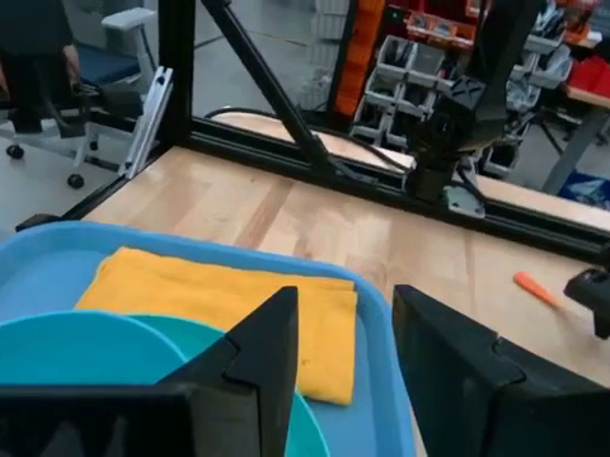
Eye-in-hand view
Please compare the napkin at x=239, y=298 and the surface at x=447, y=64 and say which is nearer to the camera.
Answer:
napkin at x=239, y=298
